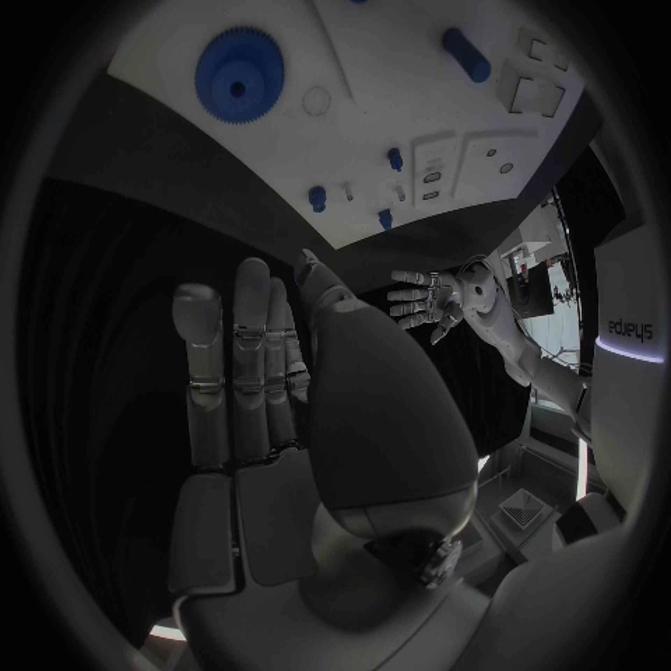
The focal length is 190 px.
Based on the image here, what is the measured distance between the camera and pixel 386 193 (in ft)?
0.763

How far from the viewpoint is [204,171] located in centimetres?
13.9

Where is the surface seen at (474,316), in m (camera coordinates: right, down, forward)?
(0.398, -0.040, 0.429)

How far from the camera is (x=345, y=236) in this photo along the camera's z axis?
33.8cm

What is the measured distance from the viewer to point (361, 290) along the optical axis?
2.531ft

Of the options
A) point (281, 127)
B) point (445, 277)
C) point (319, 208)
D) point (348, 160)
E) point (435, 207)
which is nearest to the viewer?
point (281, 127)

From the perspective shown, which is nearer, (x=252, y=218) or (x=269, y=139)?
(x=269, y=139)

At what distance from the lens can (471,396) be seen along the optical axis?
1.019 metres

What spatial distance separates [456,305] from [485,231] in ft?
0.602

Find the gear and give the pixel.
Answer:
[239,73]

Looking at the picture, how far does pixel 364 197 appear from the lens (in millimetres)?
237

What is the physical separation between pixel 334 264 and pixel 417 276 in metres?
0.205

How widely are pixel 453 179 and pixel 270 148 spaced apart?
9.45 inches

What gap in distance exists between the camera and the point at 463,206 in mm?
259

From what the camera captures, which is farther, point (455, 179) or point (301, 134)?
point (455, 179)

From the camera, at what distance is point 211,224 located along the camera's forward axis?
0.714 ft

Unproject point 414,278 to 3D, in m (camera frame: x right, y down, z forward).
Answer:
(0.188, -0.100, 0.390)

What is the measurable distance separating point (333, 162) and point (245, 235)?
171 mm
